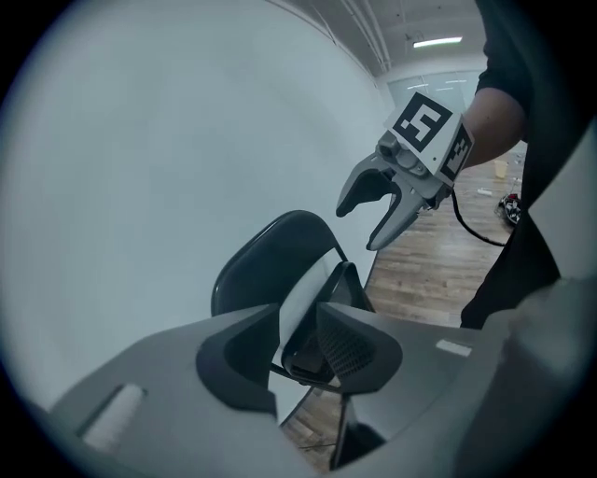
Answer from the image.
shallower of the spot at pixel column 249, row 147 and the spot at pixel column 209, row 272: The spot at pixel column 209, row 272
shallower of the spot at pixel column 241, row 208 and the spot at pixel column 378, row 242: The spot at pixel column 378, row 242
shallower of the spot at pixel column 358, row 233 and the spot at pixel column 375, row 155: The spot at pixel column 375, row 155
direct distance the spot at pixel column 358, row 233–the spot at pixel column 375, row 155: 729mm
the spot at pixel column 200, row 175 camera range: 252mm
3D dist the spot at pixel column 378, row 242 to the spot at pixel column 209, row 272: 323mm
